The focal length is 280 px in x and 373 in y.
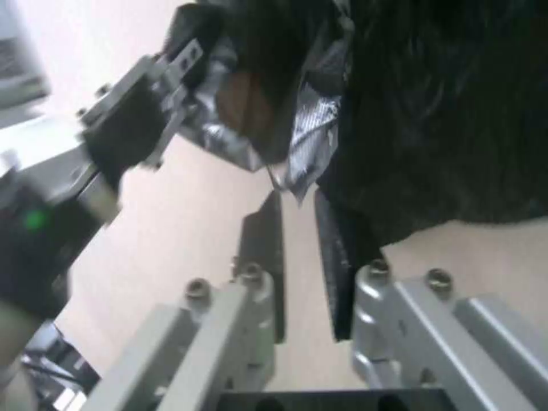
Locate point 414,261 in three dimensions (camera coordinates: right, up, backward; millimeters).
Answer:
(191, -57, -374)

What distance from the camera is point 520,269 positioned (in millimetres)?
330

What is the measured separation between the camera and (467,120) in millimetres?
260

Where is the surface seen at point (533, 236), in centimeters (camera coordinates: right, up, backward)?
(29.5, -2.7, -31.0)

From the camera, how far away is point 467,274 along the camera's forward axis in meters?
0.36

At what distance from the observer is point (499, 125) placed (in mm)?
256

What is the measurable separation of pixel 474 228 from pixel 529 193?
0.08 metres

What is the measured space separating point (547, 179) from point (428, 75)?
13.1cm

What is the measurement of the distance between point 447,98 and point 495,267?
7.68 inches

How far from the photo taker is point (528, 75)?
0.23 m

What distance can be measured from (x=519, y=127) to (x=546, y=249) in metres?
0.14

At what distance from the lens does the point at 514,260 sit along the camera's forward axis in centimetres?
32.9

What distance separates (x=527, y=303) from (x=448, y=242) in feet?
0.36

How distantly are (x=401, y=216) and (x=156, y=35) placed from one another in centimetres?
37.0

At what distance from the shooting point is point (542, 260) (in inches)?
12.45

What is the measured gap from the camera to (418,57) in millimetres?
256

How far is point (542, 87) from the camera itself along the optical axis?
23.4cm

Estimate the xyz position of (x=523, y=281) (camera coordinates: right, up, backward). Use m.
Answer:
(0.306, -0.070, -0.335)
